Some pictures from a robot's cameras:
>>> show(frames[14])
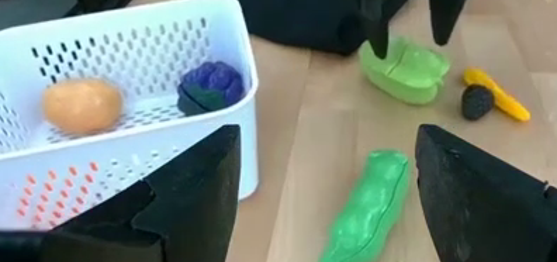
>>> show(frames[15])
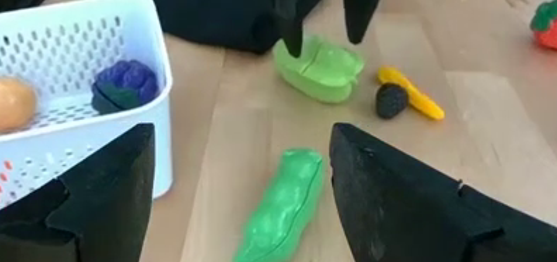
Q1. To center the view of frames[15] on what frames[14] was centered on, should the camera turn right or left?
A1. left

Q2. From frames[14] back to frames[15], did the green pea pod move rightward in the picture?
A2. no

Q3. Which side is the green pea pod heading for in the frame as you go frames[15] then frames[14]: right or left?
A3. right

